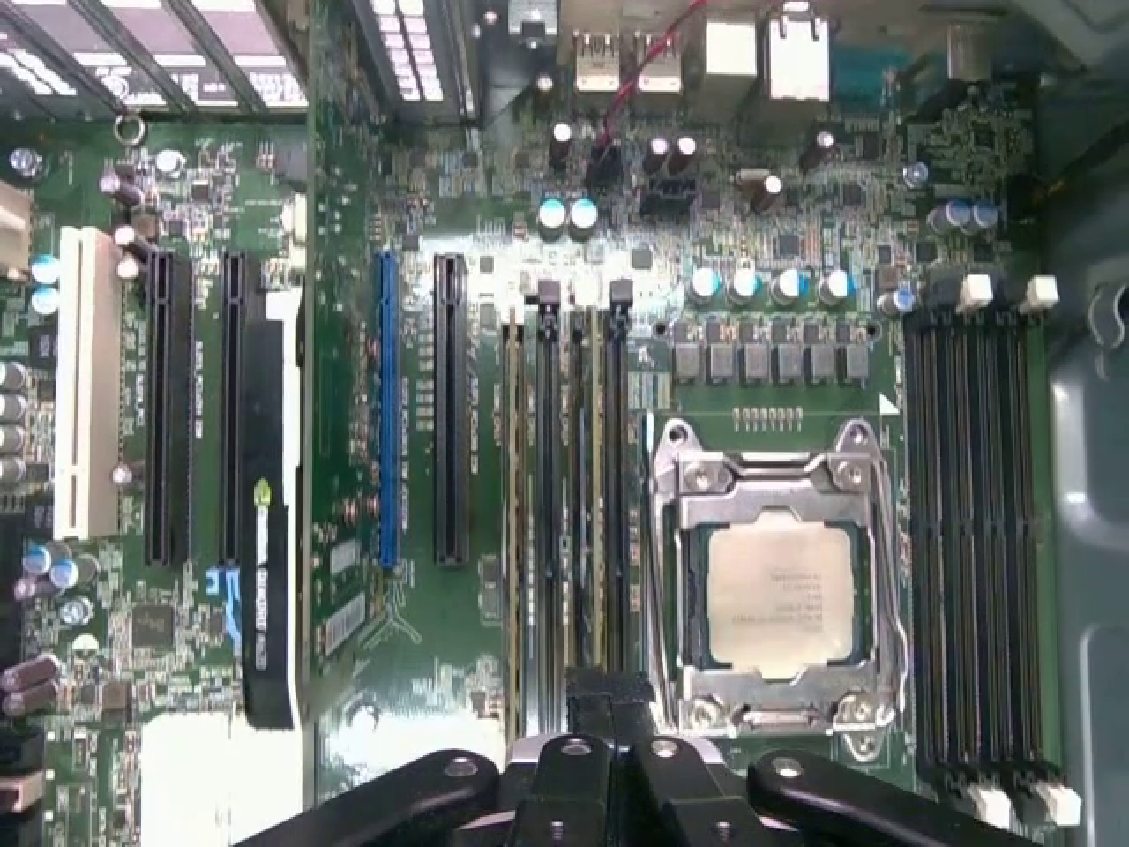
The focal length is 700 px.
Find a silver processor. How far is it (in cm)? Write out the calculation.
Location: (777, 592)
Edge pixels: (780, 512), (780, 678)
Apparent span = 678 - 512 = 166 px
Physical span ≈ 4.8 cm
Distance from the camera = focal length * physical span / apparent span = 700 * 4.8 / 166 = 20.2 cm
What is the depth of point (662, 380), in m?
0.213
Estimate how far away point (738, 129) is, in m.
0.217
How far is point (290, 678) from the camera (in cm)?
13.6
